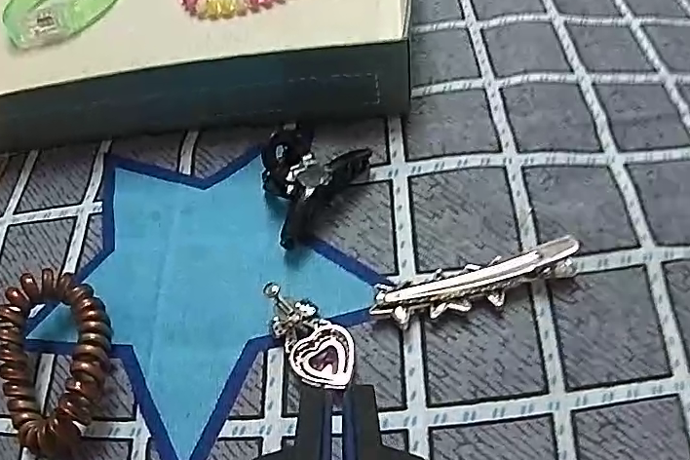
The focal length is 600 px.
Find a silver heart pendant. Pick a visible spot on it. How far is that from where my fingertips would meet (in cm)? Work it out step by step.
Where the fingertips would meet: at (334, 421), depth ≈ 12.9 cm
Silver heart pendant: at (322, 357), depth ≈ 16.8 cm
Forward = object depth - fingertip depth = 16.8 - 12.9 = 3.9 cm
Right of the fingertips ≈ -0.3 cm
Down from the fingertips ≈ -0.8 cm
Straight-line distance = √(forward² + right² + down²) = √(3.9² + (-0.3)² + (-0.8)²) = 4.0 cm
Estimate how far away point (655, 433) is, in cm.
14.0
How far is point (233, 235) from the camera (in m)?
0.198
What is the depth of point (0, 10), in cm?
33.4
